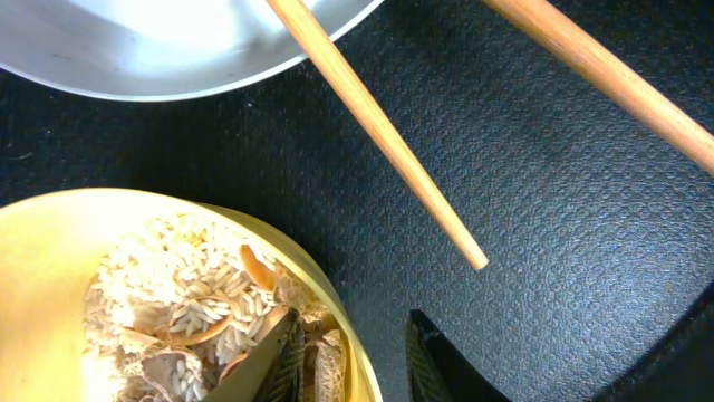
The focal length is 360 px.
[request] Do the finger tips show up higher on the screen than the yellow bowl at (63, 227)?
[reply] no
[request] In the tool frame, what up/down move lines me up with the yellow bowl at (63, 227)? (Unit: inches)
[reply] 1.0 inches up
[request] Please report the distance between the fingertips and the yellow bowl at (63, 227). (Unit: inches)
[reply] roughly 3.2 inches
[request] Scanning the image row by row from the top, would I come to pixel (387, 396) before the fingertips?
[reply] no
